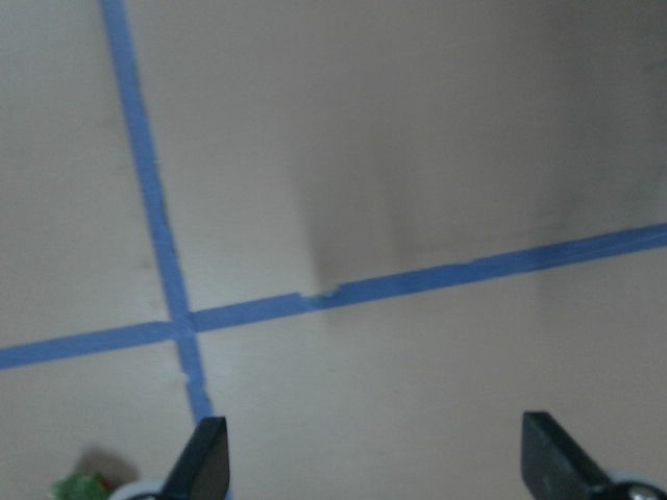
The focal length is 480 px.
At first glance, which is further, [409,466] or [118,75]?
[409,466]

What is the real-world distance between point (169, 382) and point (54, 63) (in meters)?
0.148

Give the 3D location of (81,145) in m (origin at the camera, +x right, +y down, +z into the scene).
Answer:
(-0.109, -0.046, 0.208)

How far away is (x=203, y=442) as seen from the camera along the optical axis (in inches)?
5.05

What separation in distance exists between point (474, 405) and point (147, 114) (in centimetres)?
19.6

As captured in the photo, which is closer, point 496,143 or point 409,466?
point 496,143

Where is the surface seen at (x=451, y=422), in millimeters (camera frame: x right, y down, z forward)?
(55, 80, 227)

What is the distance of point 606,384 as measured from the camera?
8.76 inches

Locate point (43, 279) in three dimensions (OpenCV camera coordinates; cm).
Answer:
(-13.2, 1.3, 21.8)

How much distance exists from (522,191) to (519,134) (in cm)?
2.4

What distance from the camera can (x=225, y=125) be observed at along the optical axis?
0.206m

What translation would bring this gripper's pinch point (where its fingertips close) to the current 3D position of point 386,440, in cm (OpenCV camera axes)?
(1.2, 3.1, 6.9)

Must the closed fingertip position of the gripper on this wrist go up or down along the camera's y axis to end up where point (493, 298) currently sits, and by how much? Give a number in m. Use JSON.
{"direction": "up", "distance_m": 0.037}

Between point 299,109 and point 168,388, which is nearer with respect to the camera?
point 299,109

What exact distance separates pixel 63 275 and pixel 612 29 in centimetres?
25.8

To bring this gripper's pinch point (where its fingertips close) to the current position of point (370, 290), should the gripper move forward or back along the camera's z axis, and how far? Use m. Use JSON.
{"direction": "forward", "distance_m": 0.057}

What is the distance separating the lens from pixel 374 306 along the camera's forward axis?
0.218 meters

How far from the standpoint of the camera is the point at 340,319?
22.0 centimetres

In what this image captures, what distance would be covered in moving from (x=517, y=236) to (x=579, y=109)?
5.9cm

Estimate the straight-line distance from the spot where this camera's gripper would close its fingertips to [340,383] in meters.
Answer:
0.065

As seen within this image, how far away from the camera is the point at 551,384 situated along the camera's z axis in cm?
22.3

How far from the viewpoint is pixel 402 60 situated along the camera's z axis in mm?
201

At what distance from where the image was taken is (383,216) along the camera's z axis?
21.2 centimetres

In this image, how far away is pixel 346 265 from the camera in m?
0.215

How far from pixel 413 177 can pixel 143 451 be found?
18.1 cm
